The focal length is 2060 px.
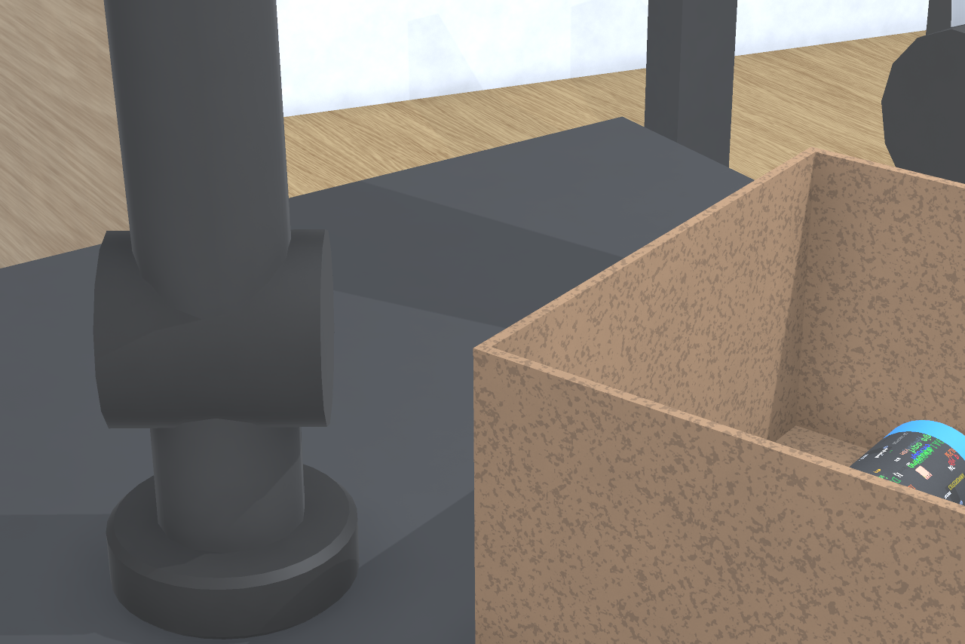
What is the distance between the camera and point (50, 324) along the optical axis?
1.302 m

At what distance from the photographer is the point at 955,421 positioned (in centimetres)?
110.7

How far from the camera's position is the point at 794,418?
1170 millimetres

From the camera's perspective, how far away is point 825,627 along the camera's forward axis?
0.827m

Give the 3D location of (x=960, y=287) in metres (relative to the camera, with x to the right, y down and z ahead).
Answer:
(0.250, -0.018, 1.075)

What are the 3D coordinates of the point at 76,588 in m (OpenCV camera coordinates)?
(-0.204, 0.134, 1.031)

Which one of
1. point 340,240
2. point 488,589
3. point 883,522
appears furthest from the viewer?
point 340,240

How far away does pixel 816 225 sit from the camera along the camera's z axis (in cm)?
111.7

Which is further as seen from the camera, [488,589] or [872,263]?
[872,263]

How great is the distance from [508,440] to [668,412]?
89 millimetres

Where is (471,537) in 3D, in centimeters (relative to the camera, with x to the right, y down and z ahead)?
(-0.6, 11.2, 107.3)

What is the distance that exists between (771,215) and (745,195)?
36 millimetres

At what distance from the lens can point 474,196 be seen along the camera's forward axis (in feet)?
4.885

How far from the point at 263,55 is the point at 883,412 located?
0.434 m

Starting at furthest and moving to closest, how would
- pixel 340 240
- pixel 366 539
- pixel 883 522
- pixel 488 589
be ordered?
pixel 340 240 > pixel 366 539 > pixel 488 589 > pixel 883 522

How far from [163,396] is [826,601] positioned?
1.053ft

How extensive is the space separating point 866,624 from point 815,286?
0.348 meters

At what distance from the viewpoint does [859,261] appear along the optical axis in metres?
1.108

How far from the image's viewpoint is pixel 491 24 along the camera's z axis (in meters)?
3.626

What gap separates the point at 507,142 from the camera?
344.1cm

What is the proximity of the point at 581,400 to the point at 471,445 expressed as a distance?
30.2 cm

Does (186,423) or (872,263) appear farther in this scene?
(872,263)
